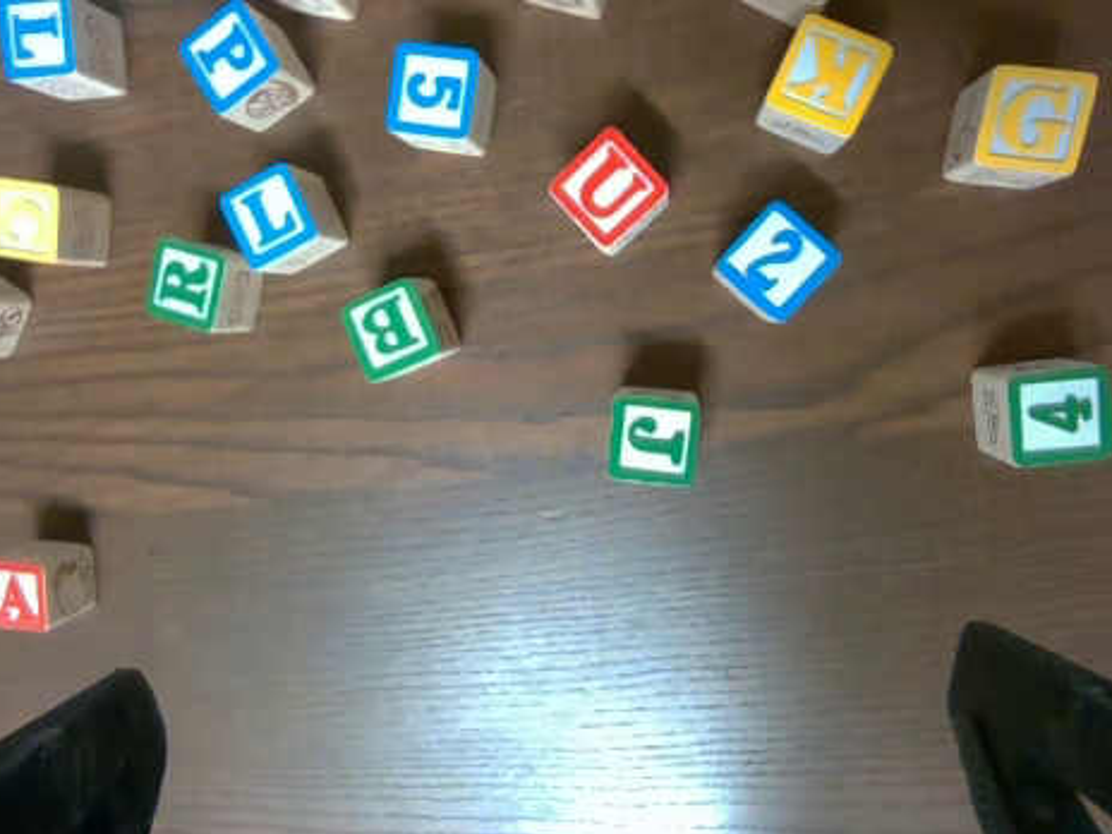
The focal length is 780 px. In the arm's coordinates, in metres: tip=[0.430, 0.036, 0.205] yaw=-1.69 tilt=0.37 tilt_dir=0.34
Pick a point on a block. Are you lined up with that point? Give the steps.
Block: pixel (1024, 109)
Where the gripper would land: (619, 476)
Offset right in the image ≈ 0.123 m
Offset up in the image ≈ 0.118 m
Image right, in the arm's axes = (cos(yaw), sin(yaw)) = (cos(-1.69), sin(-1.69)) = (-0.119, -0.993)
Image up, in the arm's axes = (-sin(yaw), cos(yaw)) = (0.993, -0.119)
Move = offset right × image right + offset up × image up = 0.123 × (-0.119, -0.993) + 0.118 × (0.993, -0.119) = (0.103, -0.136) m
Goal = tip + move = (0.430, 0.036) + (0.103, -0.136) = (0.533, -0.100) m
Length of the move = √(0.103² + (-0.136)²) = 0.171 m
Lined up (within 0.02 m)? 0.171 ≥ 0.02, so no
